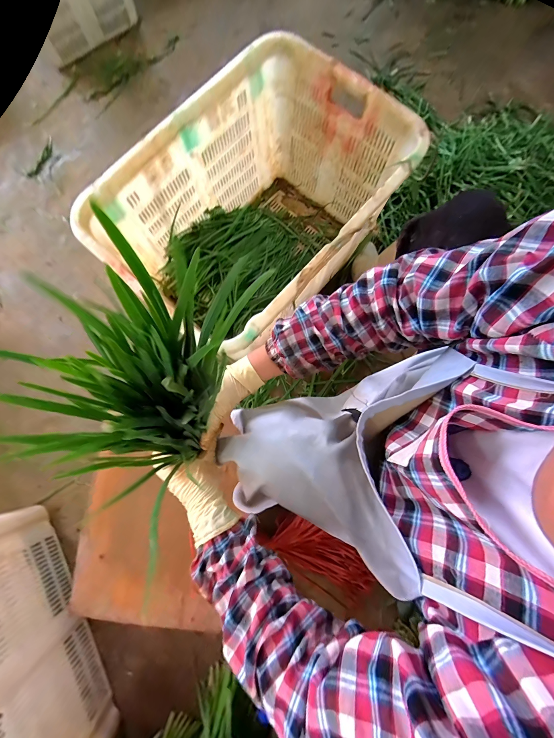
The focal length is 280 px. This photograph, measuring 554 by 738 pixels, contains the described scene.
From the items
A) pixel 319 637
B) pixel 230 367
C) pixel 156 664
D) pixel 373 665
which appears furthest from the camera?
pixel 156 664

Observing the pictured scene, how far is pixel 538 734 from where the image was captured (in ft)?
0.441

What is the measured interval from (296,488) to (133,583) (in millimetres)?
437

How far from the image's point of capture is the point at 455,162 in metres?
0.781

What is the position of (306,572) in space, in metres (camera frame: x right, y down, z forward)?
(0.078, 0.537, 0.740)

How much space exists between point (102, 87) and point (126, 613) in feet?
4.979

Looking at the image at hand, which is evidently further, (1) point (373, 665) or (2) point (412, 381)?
(2) point (412, 381)

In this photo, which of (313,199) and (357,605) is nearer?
(357,605)

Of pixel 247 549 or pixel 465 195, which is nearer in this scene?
pixel 247 549

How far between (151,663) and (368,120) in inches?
55.17

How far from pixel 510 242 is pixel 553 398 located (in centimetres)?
12.1

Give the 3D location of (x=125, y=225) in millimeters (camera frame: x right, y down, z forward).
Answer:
(-355, -337, 660)

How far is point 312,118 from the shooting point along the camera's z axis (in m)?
0.720

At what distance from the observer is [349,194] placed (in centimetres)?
82.0

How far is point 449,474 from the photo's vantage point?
0.191 m

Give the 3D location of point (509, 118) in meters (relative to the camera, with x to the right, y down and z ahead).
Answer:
(0.725, -0.782, 0.878)

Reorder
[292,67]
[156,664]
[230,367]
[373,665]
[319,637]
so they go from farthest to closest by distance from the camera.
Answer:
[156,664] > [292,67] > [230,367] > [319,637] > [373,665]

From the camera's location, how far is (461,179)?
0.756 m

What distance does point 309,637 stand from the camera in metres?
0.272

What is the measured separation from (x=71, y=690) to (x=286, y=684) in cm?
71.4

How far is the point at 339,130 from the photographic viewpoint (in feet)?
2.314

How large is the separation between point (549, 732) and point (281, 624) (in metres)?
0.206

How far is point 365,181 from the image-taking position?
75.7 cm
